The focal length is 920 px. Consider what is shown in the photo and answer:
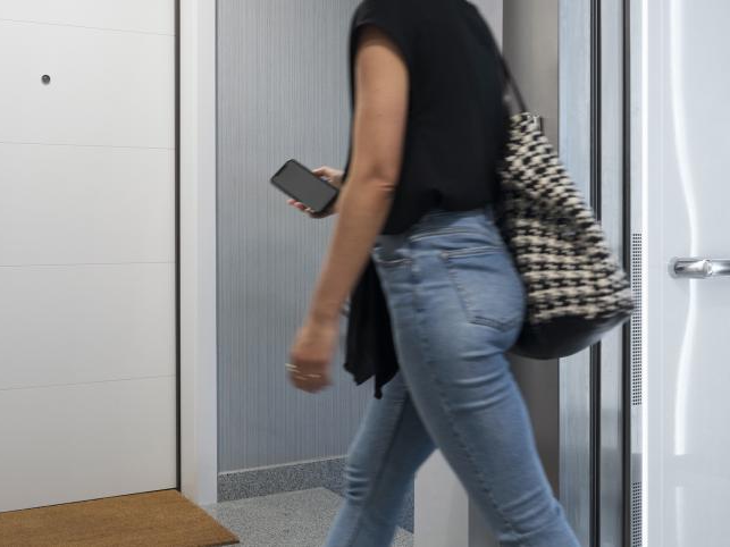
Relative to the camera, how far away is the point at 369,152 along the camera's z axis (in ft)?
3.80

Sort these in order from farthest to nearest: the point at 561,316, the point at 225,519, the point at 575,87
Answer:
the point at 225,519 → the point at 575,87 → the point at 561,316

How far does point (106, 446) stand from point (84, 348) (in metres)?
0.34

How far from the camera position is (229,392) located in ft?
10.2

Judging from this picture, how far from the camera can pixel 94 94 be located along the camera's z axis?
298 cm

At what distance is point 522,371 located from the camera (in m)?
1.87

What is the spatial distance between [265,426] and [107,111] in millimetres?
1179

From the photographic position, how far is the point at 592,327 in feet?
4.02

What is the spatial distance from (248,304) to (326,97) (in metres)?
0.79

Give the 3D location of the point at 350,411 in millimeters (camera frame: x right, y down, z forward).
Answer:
(-54, 503, 3371)

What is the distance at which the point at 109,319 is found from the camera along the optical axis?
3042 mm

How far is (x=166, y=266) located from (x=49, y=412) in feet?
1.99

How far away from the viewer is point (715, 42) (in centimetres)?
195

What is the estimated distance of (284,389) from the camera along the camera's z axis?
10.6 ft

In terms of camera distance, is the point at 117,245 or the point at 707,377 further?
the point at 117,245

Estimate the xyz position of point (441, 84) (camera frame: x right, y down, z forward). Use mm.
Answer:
(99, -246, 1205)

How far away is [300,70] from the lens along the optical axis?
321 cm

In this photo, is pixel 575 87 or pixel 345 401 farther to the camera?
pixel 345 401

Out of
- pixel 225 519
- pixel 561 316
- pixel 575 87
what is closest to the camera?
pixel 561 316

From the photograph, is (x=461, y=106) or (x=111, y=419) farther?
(x=111, y=419)

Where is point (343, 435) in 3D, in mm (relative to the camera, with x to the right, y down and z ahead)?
(-79, 587, 3357)

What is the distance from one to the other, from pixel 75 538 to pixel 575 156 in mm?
1775

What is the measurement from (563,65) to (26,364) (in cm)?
196
